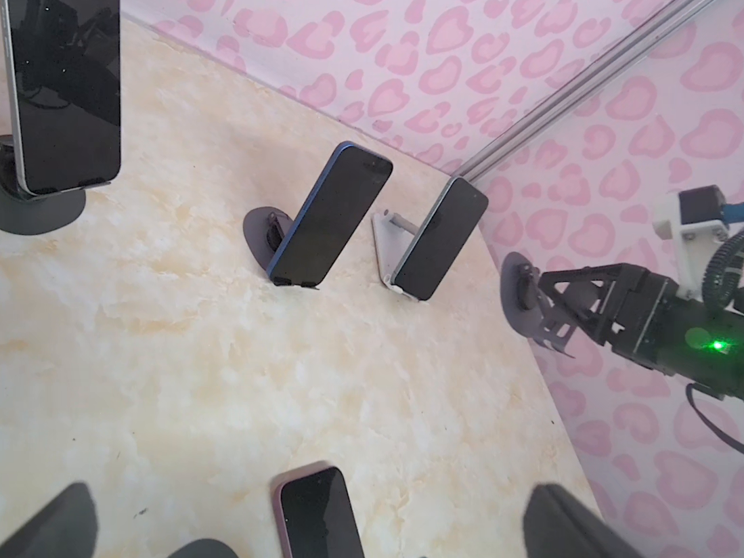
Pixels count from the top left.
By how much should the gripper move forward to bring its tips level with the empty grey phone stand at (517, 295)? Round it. That'd be 34 centimetres.
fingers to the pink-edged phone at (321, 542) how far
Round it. 30 centimetres, roughly.
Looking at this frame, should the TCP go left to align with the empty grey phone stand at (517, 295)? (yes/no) No
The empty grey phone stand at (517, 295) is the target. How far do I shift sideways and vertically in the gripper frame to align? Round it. Shift 22 centimetres to the right and 17 centimetres down.
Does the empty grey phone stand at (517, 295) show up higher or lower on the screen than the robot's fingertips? In the photo, the empty grey phone stand at (517, 295) appears higher than the robot's fingertips.
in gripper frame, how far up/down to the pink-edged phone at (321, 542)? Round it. For the arm to point straight at the pink-edged phone at (321, 542), its up/down shift in gripper coordinates is 26 centimetres down.
